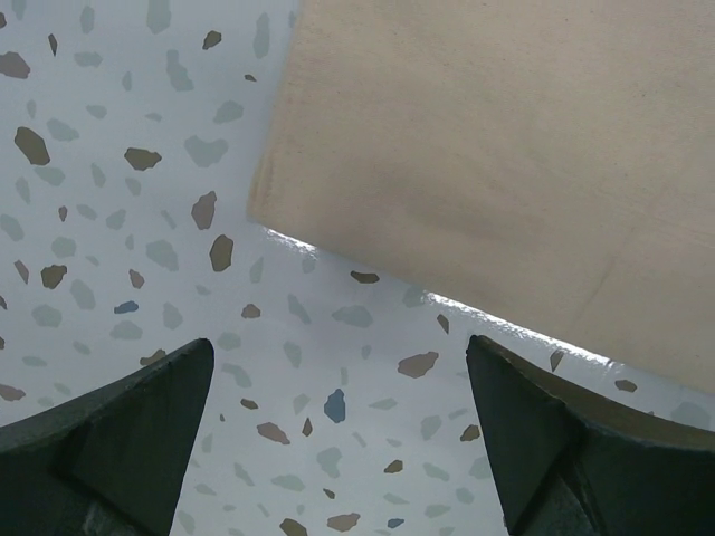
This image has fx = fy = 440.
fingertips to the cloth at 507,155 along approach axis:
8.1 centimetres.
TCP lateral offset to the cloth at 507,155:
Right by 7.0 centimetres.
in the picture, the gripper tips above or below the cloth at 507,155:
Below.
